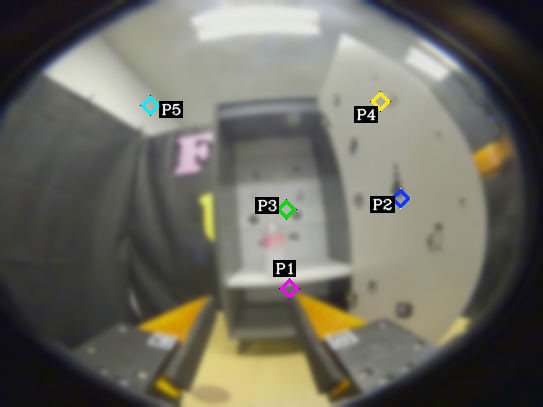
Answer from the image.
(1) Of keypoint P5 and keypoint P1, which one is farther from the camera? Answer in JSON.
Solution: {"estimate": "keypoint P5"}
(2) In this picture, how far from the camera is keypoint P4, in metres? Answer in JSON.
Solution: {"estimate_m": 0.25}
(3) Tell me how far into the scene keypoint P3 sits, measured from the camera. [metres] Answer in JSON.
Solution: {"estimate_m": 0.83}
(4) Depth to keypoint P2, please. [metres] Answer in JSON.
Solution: {"estimate_m": 0.27}
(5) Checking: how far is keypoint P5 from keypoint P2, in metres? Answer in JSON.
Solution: {"estimate_m": 3.06}
